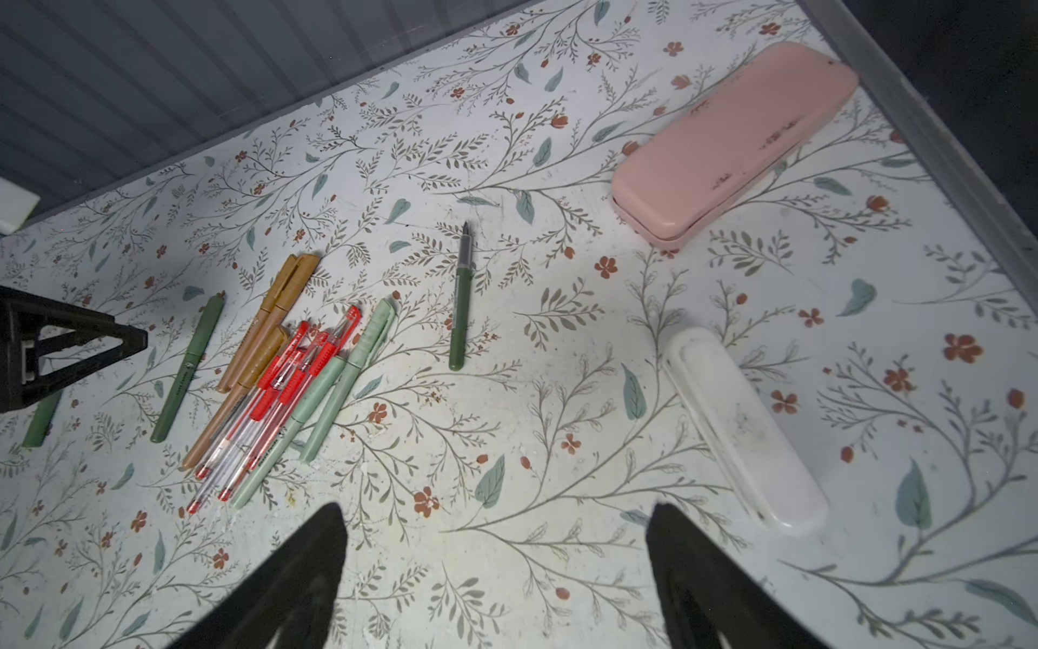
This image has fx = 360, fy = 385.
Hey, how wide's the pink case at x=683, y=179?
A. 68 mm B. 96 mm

A

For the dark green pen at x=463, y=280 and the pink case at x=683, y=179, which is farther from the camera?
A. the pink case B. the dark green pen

B

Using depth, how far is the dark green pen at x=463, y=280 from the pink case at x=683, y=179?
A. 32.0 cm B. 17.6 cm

B

